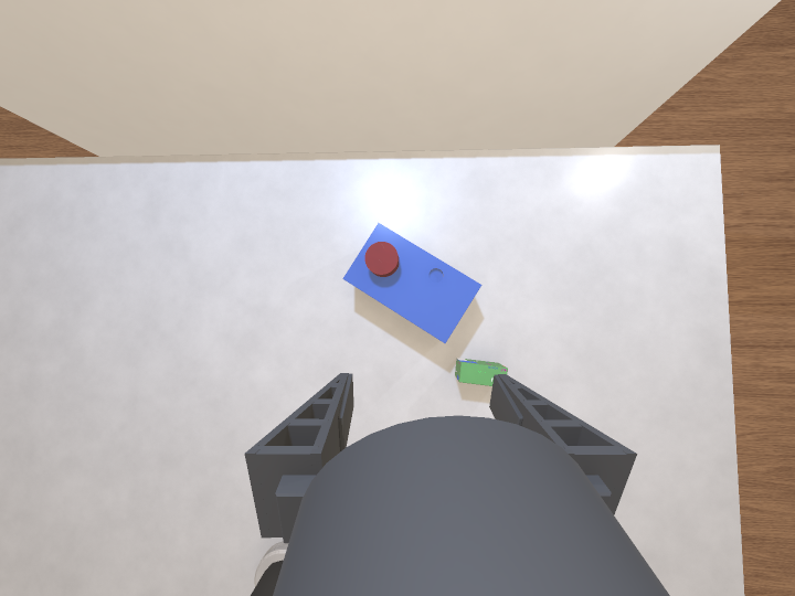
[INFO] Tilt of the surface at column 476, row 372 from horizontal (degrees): 0
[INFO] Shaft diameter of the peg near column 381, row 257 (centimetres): 4.4
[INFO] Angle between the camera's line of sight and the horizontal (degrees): 84
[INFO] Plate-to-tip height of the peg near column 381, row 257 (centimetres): 2.3
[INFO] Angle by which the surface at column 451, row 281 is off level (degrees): 0
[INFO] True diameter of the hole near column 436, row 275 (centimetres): 2.0
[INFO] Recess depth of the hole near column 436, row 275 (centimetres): 0.5
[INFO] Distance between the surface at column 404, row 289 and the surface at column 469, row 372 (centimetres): 14.7
